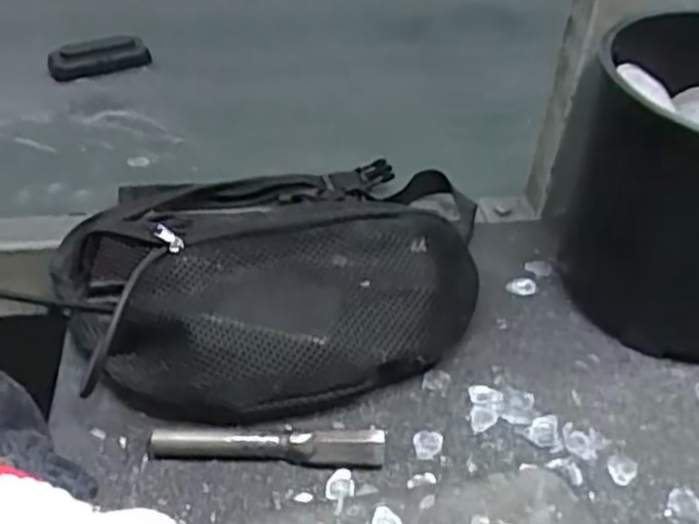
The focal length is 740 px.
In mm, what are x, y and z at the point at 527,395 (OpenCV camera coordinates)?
(114, 86, 483)

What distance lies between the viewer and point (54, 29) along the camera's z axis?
1276mm

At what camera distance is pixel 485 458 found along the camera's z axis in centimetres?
45.0

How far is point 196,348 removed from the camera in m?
0.45

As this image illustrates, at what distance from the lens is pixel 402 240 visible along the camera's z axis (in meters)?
0.51

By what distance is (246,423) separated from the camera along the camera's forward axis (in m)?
0.45

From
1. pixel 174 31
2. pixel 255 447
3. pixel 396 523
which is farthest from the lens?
pixel 174 31

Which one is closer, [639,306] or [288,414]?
[288,414]

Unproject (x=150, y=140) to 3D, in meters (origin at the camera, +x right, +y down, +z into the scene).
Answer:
(-0.205, -0.125, 0.751)

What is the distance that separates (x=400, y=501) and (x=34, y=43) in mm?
1195

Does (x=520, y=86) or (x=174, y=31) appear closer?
(x=520, y=86)

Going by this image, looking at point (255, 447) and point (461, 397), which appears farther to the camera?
point (461, 397)

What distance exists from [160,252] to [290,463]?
158mm

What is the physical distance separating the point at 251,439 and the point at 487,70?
2.053 ft

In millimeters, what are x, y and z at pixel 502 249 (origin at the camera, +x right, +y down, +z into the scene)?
(124, -10, 607)

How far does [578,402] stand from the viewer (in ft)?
1.59

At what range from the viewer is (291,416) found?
45.9cm

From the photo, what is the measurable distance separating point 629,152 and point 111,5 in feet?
3.35

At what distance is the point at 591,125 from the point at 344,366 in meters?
0.25

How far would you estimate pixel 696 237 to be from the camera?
461 mm

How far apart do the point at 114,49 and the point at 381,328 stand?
60.6 centimetres

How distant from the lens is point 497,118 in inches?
32.13

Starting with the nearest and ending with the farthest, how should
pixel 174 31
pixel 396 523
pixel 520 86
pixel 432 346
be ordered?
pixel 396 523 < pixel 432 346 < pixel 520 86 < pixel 174 31
